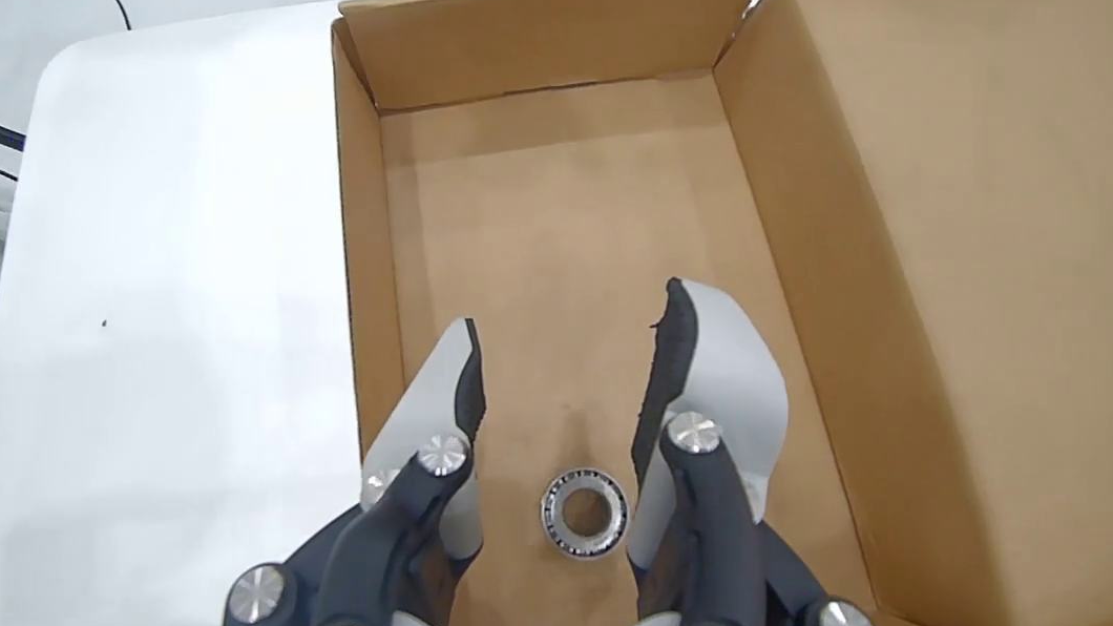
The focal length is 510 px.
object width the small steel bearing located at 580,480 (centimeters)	4
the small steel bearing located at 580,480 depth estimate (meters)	0.22
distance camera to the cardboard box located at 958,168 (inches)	8
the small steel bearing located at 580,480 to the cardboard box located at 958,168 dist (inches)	8
